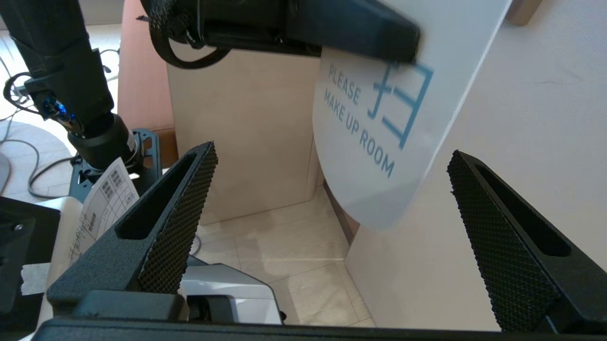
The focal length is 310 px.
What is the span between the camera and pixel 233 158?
0.87 m

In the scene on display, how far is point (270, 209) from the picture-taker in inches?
44.11

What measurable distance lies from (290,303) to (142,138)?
637mm

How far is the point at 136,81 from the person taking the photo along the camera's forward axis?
0.84m

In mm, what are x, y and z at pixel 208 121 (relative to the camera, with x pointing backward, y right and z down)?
(-745, -232, -132)

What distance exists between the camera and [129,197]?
0.32m

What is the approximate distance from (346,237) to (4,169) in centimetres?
137.1

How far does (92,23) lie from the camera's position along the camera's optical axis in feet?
6.37

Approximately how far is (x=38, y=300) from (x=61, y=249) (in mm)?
37

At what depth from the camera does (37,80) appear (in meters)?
0.35

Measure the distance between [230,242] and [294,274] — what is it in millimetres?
250

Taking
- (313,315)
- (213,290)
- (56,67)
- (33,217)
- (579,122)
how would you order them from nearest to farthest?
1. (33,217)
2. (579,122)
3. (56,67)
4. (213,290)
5. (313,315)

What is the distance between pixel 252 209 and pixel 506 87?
2.887ft

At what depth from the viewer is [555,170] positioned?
0.31 metres

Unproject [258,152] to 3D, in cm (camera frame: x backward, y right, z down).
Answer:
(-88.8, -13.0, -6.3)

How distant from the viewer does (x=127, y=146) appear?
504 millimetres

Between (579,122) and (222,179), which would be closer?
(579,122)

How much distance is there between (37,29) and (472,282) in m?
0.65

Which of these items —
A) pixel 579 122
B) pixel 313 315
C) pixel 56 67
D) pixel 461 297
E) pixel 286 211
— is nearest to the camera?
pixel 579 122

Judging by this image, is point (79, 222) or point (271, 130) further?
point (271, 130)

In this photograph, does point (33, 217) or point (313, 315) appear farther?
point (313, 315)

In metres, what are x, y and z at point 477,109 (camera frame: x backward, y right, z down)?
(-0.389, 0.228, -0.085)

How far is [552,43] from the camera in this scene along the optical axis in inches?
11.33
